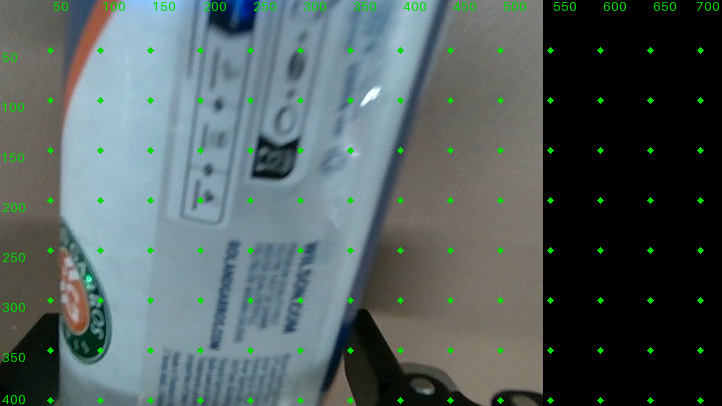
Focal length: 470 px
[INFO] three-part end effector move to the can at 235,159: Right by 10 millimeters, up by 67 millimeters, back by 76 millimeters.
